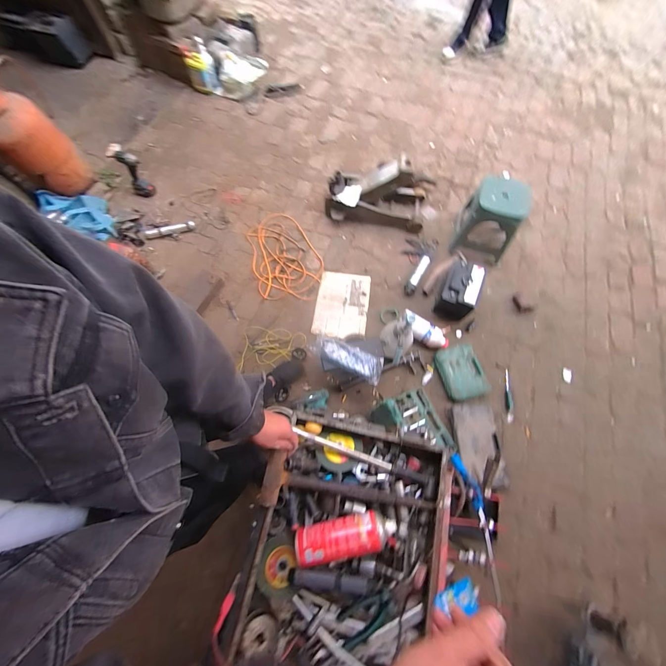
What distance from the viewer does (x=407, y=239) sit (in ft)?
5.434

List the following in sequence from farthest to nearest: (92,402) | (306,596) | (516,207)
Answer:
(516,207)
(306,596)
(92,402)

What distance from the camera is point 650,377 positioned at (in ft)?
4.394

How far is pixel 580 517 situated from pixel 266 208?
2119 millimetres

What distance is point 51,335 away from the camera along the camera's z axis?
189 mm

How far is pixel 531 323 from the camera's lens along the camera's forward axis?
1.454m

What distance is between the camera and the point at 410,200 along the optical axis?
1755mm

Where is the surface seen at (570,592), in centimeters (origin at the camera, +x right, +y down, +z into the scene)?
(83.6, 91.3, 103.8)

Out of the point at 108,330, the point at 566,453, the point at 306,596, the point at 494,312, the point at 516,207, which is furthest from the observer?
the point at 494,312

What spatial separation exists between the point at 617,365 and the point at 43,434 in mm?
1907

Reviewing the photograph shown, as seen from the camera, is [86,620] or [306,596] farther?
[306,596]

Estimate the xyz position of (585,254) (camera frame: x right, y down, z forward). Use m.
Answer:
(1.358, -0.423, 1.586)

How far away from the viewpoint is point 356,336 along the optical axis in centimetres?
132.9

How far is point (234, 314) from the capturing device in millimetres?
1513

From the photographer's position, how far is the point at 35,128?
4.477 ft

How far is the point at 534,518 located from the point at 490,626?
116.1 centimetres

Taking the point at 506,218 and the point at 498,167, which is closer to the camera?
the point at 506,218

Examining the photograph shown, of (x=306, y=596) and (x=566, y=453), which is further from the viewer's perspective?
(x=566, y=453)

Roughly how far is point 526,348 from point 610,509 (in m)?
0.679

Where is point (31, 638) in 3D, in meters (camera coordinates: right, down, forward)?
(-0.162, 0.164, 0.158)

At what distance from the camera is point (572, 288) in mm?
1509

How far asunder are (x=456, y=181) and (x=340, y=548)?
2.028 metres

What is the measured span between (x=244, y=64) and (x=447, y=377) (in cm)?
231.4
